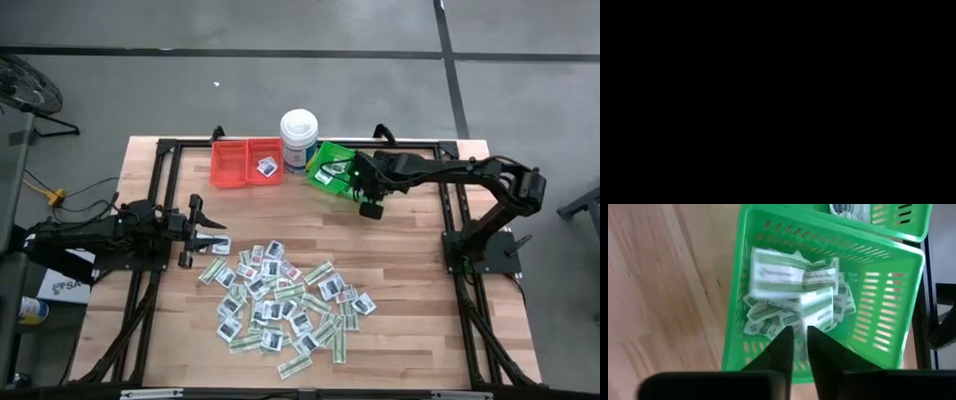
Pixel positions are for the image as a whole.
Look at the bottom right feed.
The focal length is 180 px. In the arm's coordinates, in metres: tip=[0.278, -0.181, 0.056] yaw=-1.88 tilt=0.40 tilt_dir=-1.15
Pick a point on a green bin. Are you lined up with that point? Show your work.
Green bin: at (880, 302)
Where the gripper would land: (779, 318)
Error right in the image ~ 0.103 m
Error up in the image ~ 0.012 m
Image right, in the arm's axes = (cos(yaw), sin(yaw)) = (cos(-1.88), sin(-1.88)) = (-0.304, -0.953)
Image up, in the arm's axes = (-sin(yaw), cos(yaw)) = (0.953, -0.304)
Move = error right * image right + error up * image up = 0.103 * (-0.304, -0.953) + 0.012 * (0.953, -0.304) = (-0.020, -0.102) m
New position = tip + move = (0.278, -0.181) + (-0.020, -0.102) = (0.258, -0.283) m
Length of the move = sqrt((-0.020)**2 + (-0.102)**2) = 0.104 m
Lined up (within 0.02 m)? 0.104 >= 0.02, so no
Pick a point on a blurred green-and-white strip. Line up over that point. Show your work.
Blurred green-and-white strip: at (817, 310)
Where the gripper would land: (779, 318)
Error right in the image ~ 0.033 m
Error up in the image ~ 0.006 m
Image right, in the arm's axes = (cos(yaw), sin(yaw)) = (cos(-1.88), sin(-1.88)) = (-0.304, -0.953)
Image up, in the arm's axes = (-sin(yaw), cos(yaw)) = (0.953, -0.304)
Move = error right * image right + error up * image up = 0.033 * (-0.304, -0.953) + 0.006 * (0.953, -0.304) = (-0.004, -0.033) m
New position = tip + move = (0.278, -0.181) + (-0.004, -0.033) = (0.274, -0.214) m
Length of the move = sqrt((-0.004)**2 + (-0.033)**2) = 0.033 m
Lined up before moving (within 0.02 m)? 0.033 >= 0.02, so no
